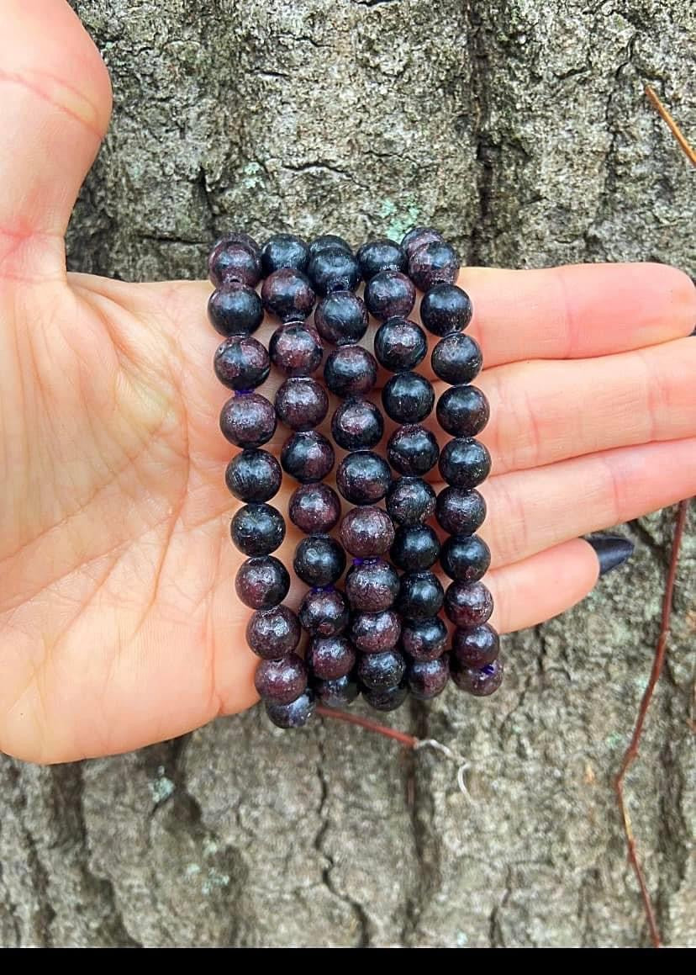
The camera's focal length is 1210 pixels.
### What is the direct line distance between the stack of bracelets at (376, 535) and the dark purple bead at (273, 632)? Roughly is fine. Use a full sentence.
The 3D distance between the stack of bracelets at (376, 535) and the dark purple bead at (273, 632) comes to 22 millimeters.

### The point at (598, 241) is how far from the point at (117, 230)? Roughly is fine. Use a full sentence.
A string stretched from the point at (117, 230) to the point at (598, 241) would measure 80 millimeters.

### Estimate the camera's range to the dark purple bead at (273, 632). Roughly is fine. Use a full sentence.
The dark purple bead at (273, 632) lies at roughly 189 millimeters from the camera.

### The point at (613, 53) from the point at (158, 698), distance? Roughly is fine. Use a full sentence.
The actual distance between the point at (613, 53) and the point at (158, 698) is close to 126 millimeters.

### What's the depth to the stack of bracelets at (376, 535)? Roughly is fine. Use a full sentence.
Measured from the camera, the stack of bracelets at (376, 535) is 186 millimeters away.

### Does the gap between the lens and the point at (598, 241) exceed 90 millimeters? True or false?
true

